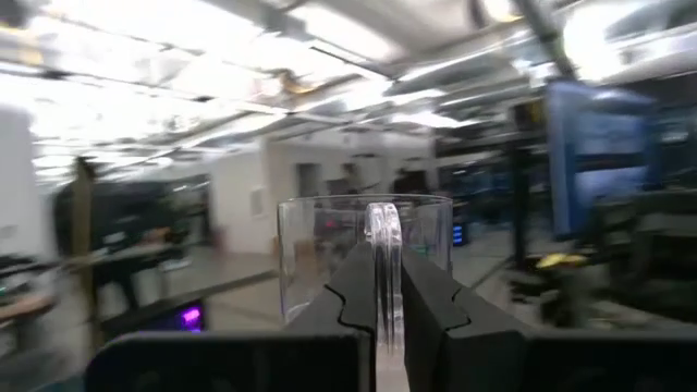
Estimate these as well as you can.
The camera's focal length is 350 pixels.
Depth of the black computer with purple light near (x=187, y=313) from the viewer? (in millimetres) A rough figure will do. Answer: 2278
